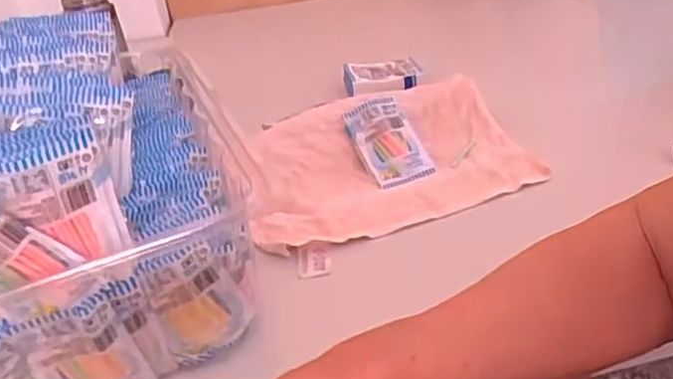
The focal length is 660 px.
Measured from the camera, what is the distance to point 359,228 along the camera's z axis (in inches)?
24.81

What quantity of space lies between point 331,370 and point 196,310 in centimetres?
18.6

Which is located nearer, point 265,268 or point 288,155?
point 265,268

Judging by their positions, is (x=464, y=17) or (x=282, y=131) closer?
(x=282, y=131)

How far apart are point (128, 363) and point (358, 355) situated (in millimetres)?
217

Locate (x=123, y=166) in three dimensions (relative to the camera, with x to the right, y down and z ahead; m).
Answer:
(-0.173, -0.020, 0.555)

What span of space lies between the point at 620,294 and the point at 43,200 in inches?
12.96

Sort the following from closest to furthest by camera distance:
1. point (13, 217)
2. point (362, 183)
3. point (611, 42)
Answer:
point (13, 217) < point (362, 183) < point (611, 42)

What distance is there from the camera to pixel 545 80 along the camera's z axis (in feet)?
4.775

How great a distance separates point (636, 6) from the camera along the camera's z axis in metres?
1.397

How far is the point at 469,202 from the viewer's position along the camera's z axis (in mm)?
642

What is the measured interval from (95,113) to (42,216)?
151mm

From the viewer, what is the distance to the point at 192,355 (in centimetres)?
50.0

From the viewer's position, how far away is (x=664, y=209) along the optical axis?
341 millimetres

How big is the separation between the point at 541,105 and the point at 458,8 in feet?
0.973

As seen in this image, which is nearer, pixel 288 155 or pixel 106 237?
pixel 106 237

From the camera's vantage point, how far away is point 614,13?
4.554 feet

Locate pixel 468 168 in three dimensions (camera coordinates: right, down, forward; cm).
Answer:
(14.2, -2.3, 69.3)

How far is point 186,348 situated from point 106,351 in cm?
5.7

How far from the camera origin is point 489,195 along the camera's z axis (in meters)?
0.645

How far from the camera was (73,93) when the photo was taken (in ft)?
1.798

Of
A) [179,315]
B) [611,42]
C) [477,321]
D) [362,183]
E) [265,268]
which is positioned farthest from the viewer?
[611,42]

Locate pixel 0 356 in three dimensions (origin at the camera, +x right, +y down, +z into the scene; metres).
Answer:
(-0.206, 0.102, 0.433)
